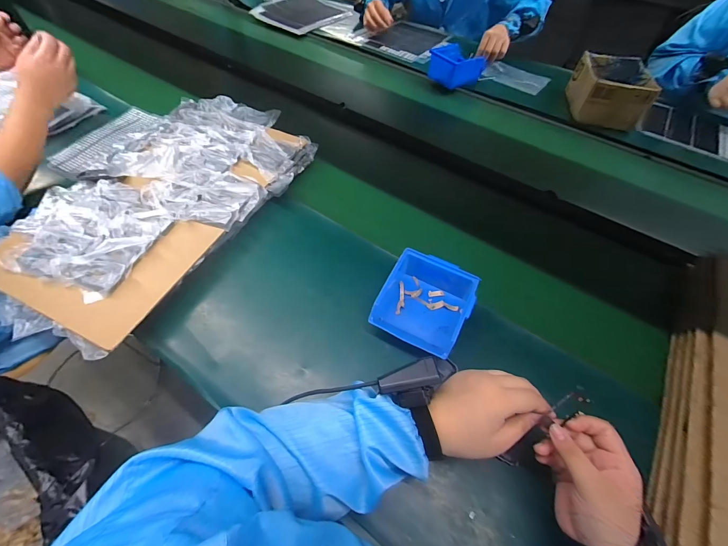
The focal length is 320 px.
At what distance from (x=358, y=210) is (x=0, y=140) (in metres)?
0.660

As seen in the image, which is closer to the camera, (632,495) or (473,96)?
(632,495)

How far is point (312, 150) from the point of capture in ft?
2.315

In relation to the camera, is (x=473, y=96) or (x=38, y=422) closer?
(x=38, y=422)

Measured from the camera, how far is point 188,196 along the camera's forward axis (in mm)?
566

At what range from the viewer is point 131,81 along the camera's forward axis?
0.959m

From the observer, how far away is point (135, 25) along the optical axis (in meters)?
1.223

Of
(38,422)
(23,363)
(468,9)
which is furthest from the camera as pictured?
(468,9)

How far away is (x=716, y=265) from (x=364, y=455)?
0.636 meters

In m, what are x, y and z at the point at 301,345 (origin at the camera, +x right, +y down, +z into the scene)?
(-0.101, 0.117, 0.519)

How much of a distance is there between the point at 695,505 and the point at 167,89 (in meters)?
1.411

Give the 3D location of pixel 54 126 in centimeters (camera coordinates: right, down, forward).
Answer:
(-69.2, -32.8, 72.1)

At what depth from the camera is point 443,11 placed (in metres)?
1.194

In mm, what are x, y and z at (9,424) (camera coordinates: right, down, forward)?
(-592, 253, 534)

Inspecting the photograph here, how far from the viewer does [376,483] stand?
32.2 cm

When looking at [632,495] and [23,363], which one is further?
[23,363]

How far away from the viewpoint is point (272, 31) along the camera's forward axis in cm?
117.7

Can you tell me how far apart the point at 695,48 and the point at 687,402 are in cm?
119.4

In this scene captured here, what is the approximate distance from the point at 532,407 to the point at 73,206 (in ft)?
2.457

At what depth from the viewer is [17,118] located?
1.928ft

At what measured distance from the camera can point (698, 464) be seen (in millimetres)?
357

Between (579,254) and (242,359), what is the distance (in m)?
0.869

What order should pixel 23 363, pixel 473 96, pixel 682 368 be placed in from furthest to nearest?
pixel 473 96, pixel 23 363, pixel 682 368
